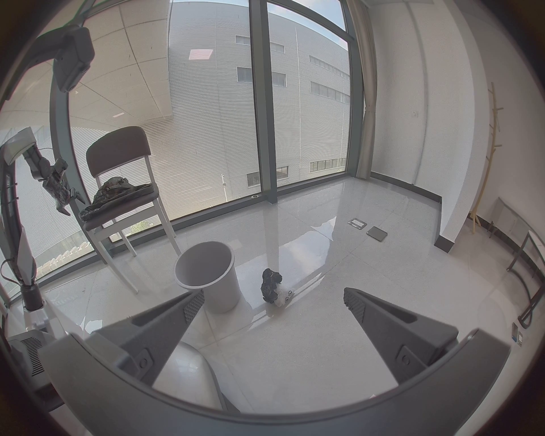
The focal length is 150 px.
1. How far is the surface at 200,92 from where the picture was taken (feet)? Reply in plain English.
The surface at 200,92 sits 2.6 ft from the camera.
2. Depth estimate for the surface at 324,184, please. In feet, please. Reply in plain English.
Seen from the camera, the surface at 324,184 lies at a depth of 5.8 ft.
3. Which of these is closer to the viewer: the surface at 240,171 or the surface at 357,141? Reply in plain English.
The nearer to the camera, of the surface at 240,171 and the surface at 357,141, is the surface at 240,171.
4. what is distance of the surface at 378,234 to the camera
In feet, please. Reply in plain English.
The camera is separated from the surface at 378,234 by 2.9 ft.
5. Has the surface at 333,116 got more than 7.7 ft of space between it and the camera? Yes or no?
No.
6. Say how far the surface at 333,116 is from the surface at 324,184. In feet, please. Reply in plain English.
The 3D distance between the surface at 333,116 and the surface at 324,184 comes to 3.0 ft.
